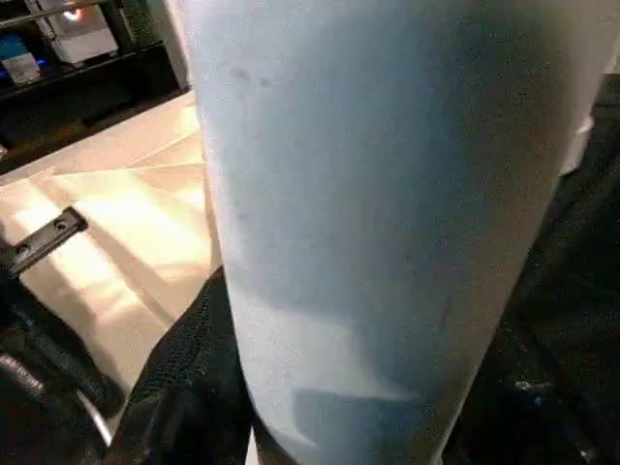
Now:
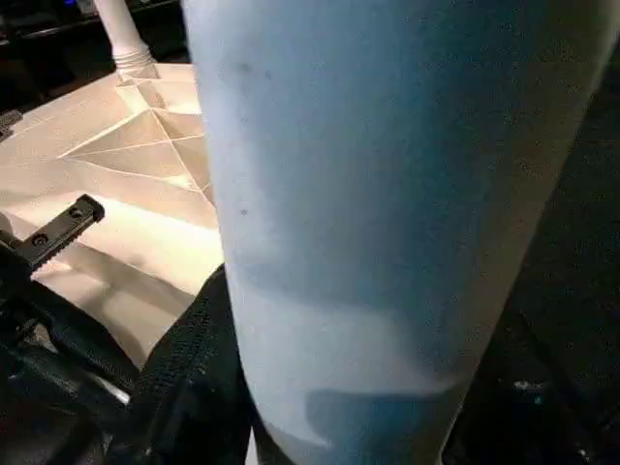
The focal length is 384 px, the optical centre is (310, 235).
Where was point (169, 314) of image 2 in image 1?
[162, 324]
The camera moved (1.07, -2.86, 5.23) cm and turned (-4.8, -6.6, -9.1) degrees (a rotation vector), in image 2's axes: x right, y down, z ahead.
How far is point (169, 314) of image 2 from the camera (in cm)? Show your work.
Same point in image 1: (162, 324)
Lens distortion: small
Without the rotation = (162, 324) rotated by (4.8, 6.6, 9.1) degrees = (203, 268)
Disparity in y = 268 - 314 = -46 px
Pixels from centre = 268 - 235 = 33 px
Depth = (focal length * move down - pixels from centre * move ahead) / disparity = (384 * (-2.86) - 33 * 5.23) / (-46) = (-1098.24 - 172.59) / (-46) = -1270.83 / (-46) = 27.6 cm
